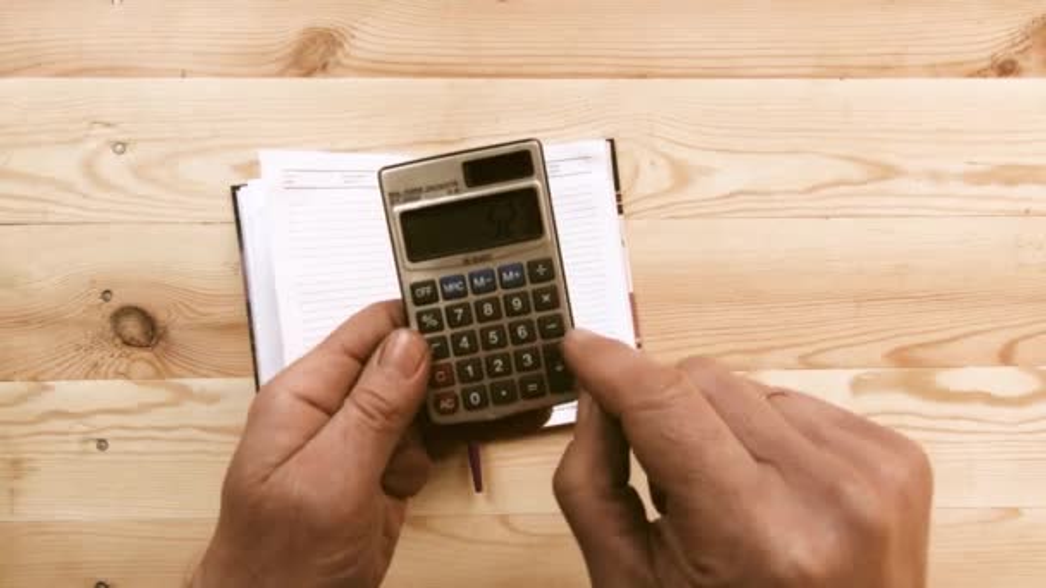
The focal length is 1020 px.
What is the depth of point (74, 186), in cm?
54.7
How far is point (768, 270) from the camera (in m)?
0.547
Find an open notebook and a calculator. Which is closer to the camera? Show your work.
Open notebook: at (355, 260), depth ≈ 53.0 cm
Calculator: at (482, 277), depth ≈ 45.6 cm
Depths: 45.6 < 53.0
Closer to the camera: calculator
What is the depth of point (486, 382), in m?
0.456
